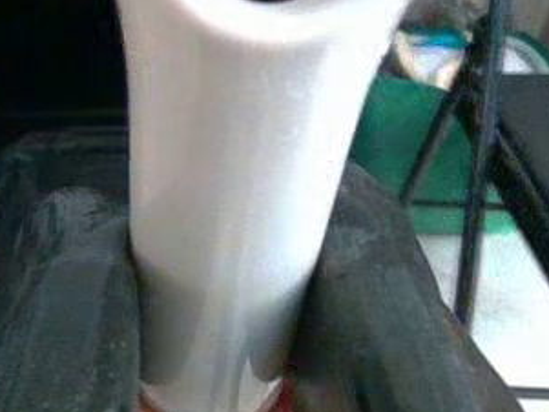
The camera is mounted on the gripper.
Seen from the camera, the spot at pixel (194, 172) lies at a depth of 6.7 cm.
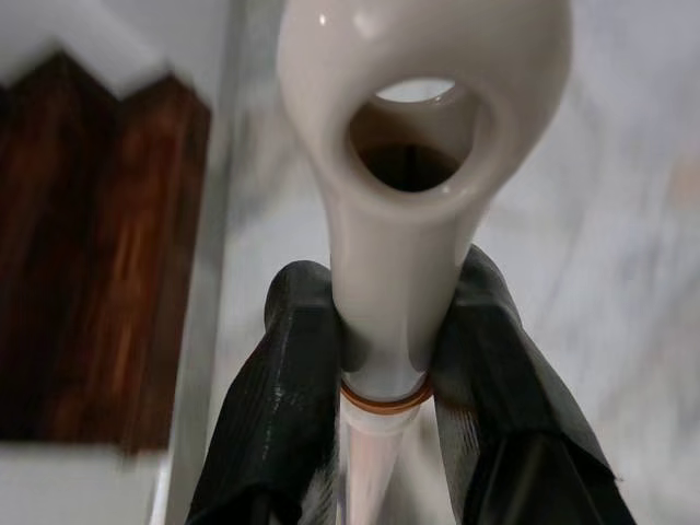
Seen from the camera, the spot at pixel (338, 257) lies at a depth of 6.9 cm.
